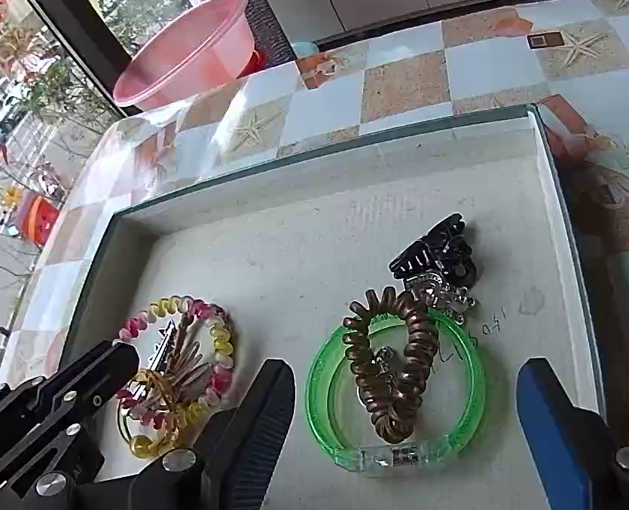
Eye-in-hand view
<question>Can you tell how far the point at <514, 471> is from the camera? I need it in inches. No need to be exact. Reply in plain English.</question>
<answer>6 inches or so.</answer>
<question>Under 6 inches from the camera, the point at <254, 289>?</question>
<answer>no</answer>
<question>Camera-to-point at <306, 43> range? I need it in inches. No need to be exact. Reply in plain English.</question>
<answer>56 inches, roughly.</answer>
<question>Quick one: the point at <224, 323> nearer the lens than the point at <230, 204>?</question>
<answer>yes</answer>
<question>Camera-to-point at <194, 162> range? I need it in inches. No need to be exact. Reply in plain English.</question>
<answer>It's 15 inches away.</answer>
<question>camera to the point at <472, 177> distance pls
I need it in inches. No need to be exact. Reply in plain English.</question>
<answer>Somewhere near 9 inches.</answer>
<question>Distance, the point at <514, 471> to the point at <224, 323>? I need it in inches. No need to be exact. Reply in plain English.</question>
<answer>About 6 inches, straight-line.</answer>
